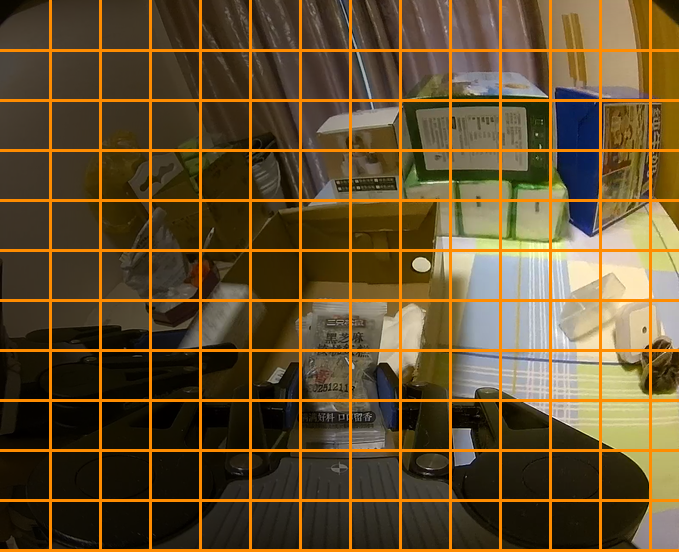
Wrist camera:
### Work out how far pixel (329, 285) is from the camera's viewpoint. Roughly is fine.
About 475 mm.

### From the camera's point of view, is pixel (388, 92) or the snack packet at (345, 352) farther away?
Pixel (388, 92), by depth.

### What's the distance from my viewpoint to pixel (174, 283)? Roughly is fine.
Estimated at 1050 mm.

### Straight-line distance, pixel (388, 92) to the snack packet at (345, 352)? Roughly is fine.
1431 mm

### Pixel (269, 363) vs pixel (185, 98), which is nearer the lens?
Pixel (269, 363), by the look of it.

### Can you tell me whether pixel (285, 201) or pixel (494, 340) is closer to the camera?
The nearer one is pixel (494, 340).

